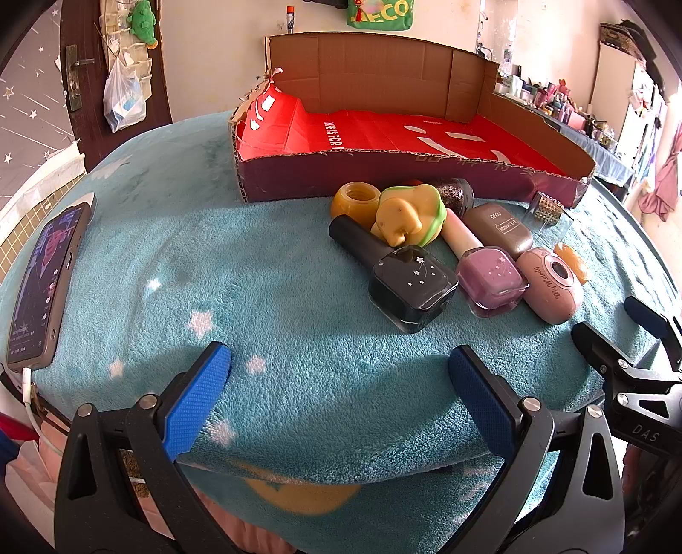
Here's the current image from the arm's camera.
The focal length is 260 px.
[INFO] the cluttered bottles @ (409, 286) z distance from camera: 11.2 centimeters
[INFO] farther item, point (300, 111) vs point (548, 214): point (300, 111)
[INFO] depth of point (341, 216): 15.3 centimeters
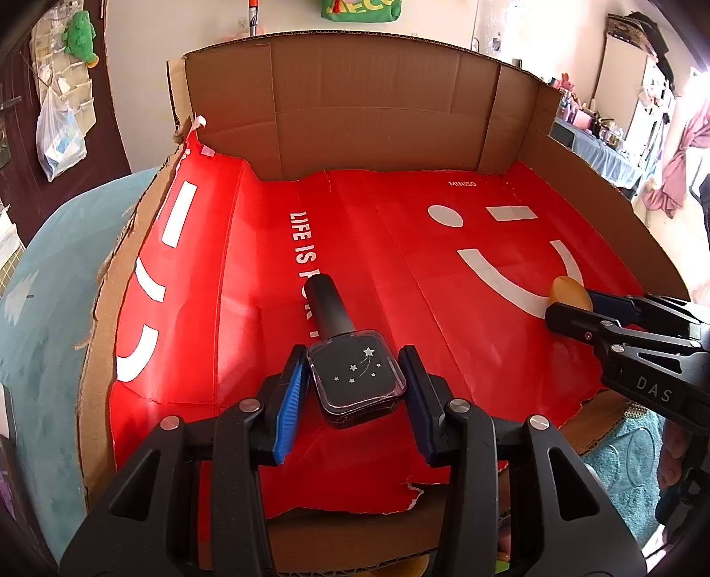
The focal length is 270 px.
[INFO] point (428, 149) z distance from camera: 24.4 centimeters
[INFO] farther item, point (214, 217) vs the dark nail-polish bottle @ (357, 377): point (214, 217)
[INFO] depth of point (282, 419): 7.3 centimeters
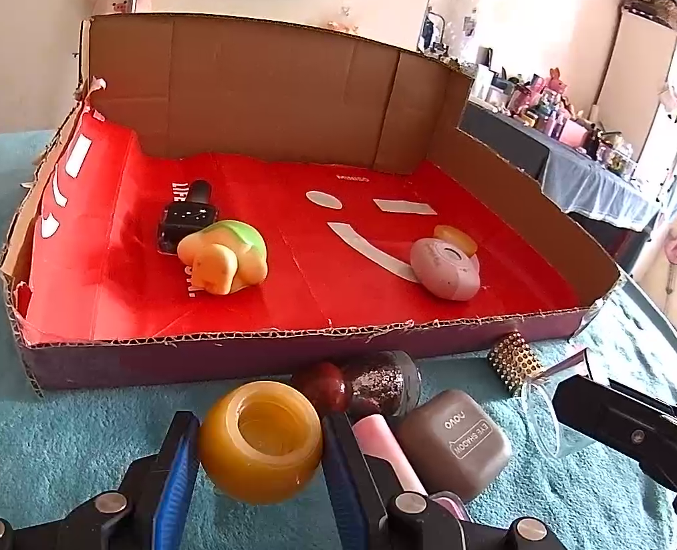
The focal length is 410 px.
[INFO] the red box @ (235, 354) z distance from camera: 15.0 centimeters
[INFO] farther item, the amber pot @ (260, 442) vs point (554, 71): point (554, 71)
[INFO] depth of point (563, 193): 122.8 centimeters
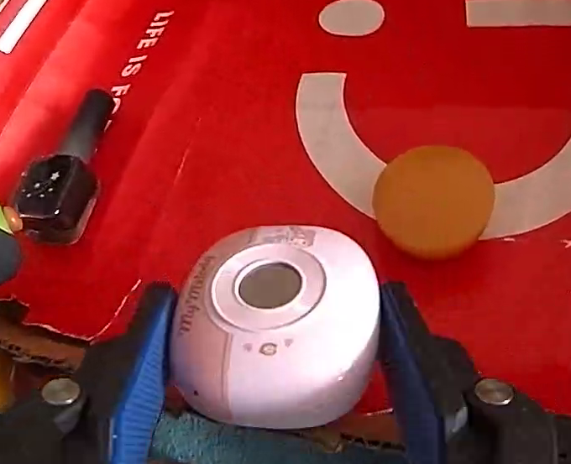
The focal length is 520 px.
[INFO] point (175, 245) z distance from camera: 18.9 centimeters
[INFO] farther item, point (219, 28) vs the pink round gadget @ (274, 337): point (219, 28)
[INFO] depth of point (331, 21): 23.1 centimeters
